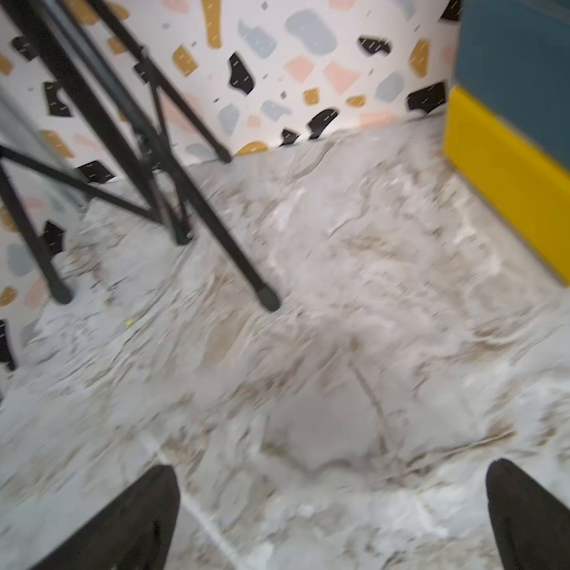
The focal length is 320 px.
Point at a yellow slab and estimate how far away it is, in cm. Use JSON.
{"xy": [565, 220], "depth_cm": 24.5}
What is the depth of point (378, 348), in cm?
26.9
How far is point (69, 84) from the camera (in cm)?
23.7
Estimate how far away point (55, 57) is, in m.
0.22
